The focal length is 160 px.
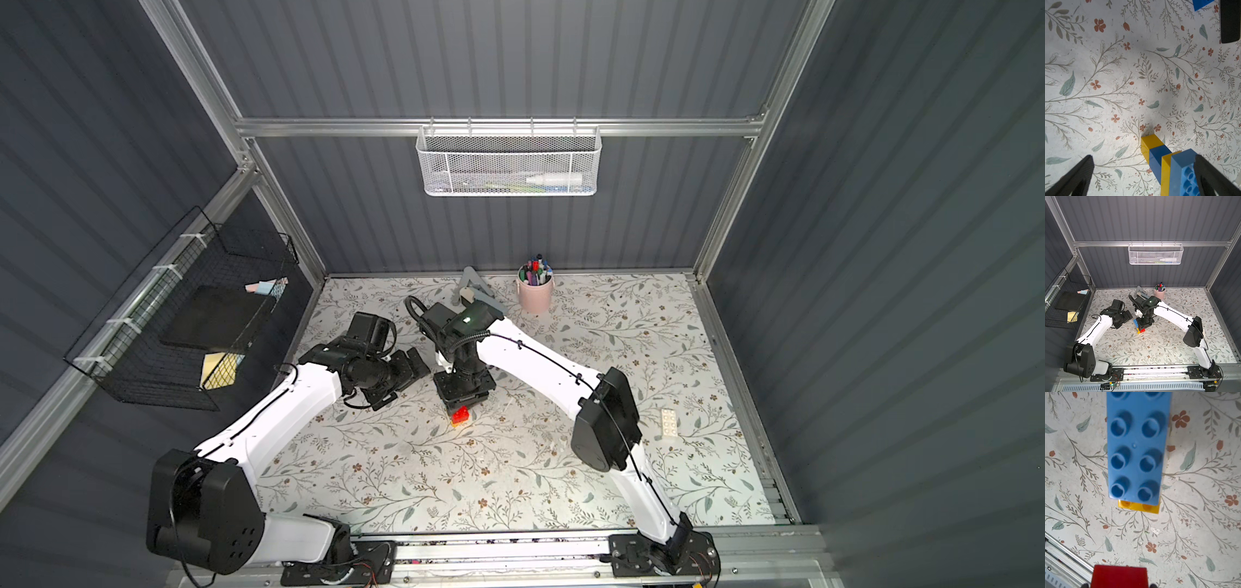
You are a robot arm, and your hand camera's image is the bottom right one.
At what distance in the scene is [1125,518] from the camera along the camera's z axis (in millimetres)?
243

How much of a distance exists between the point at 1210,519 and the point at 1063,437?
22.1 centimetres

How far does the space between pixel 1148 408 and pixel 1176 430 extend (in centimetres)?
11.7

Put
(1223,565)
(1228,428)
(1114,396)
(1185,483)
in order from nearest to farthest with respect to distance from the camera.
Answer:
(1114,396), (1228,428), (1185,483), (1223,565)

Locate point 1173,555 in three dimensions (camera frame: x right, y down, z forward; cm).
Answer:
(4.4, 9.2, 24.8)

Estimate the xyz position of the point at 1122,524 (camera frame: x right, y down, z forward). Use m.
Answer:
(-0.033, 0.049, 0.247)

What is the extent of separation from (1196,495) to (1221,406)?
9.0cm

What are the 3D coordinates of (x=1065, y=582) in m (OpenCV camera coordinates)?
(-0.169, 0.189, 0.324)

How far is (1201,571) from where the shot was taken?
249mm

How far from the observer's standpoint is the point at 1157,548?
0.819 feet

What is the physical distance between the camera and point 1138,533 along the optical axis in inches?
9.74

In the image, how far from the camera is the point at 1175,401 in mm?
182

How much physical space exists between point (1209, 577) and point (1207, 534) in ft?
0.234

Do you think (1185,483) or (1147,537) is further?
(1147,537)

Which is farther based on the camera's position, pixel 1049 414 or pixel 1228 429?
pixel 1049 414

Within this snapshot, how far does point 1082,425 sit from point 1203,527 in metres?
0.201

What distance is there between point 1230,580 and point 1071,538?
25.9 cm

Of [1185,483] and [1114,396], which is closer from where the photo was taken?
[1114,396]

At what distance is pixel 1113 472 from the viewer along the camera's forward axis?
9.4 cm

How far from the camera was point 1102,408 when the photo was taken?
19.6cm

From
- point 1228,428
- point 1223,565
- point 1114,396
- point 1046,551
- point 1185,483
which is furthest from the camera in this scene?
point 1046,551

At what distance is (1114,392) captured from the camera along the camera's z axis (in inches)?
3.16

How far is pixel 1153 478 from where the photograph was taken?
9.3 centimetres
